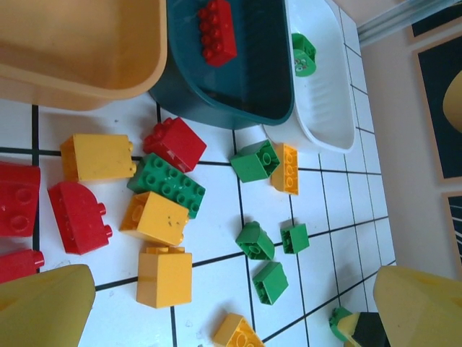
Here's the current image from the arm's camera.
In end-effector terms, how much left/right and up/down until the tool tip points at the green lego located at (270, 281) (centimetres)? 4.3 centimetres to the right, then 17.6 centimetres down
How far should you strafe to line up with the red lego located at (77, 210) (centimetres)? 9.9 centimetres to the left
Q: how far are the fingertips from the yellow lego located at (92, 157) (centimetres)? 14.4 centimetres
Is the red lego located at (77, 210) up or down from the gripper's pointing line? down
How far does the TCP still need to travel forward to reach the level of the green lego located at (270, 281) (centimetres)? 16.5 centimetres
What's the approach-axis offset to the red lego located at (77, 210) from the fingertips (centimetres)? 8.3 centimetres
